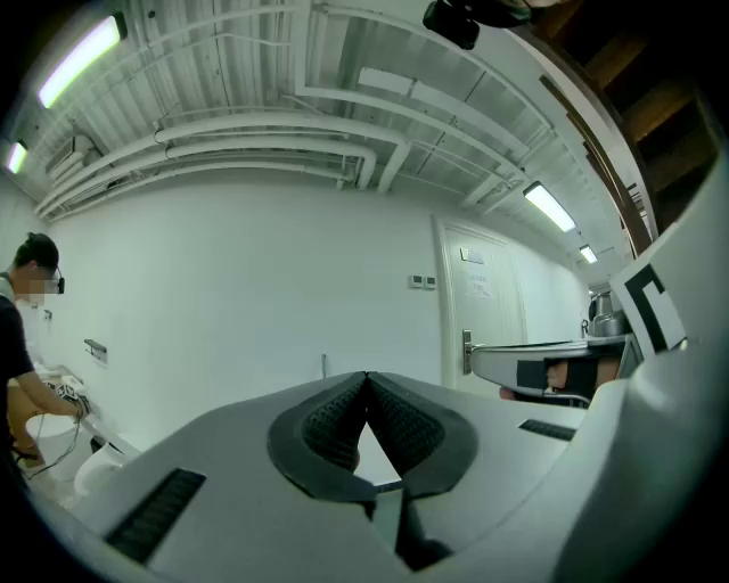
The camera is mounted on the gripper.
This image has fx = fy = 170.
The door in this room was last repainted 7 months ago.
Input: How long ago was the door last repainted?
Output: The door was last repainted 7 months ago.
Input: please estimate depth for pixel <507, 257>
Report lengths in cm. Round it. Digits only.
Output: 169
Input: is the point at <325, 366> behind the door at <485, 306> depth-wise
Output: nope
Input: Please tell me the depth of pixel <507, 175> as seen from the camera. Report lengths in cm. Round it. Digits only.
Output: 123
Input: Find the distance between pixel <320, 254> and the camera. Report lengths in cm. Round it. Digits only.
Output: 113
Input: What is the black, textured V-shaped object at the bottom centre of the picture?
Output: The gripper's fingers
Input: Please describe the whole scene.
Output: This is a wide, fisheye view of a white room with exposed pipes and lights along the ceiling. A person in dark clothing is at the left edge, and there is a closed door to the right of centre. A gripper with black textured fingers fills the bottom of the view.
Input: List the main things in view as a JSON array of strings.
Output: ["person", "door", "door handle", "ceiling pipes", "ceiling lights", "wall panels", "gripper", "white wall", "hand"]
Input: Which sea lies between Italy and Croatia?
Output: The Adriatic Sea lies between Italy and Croatia.
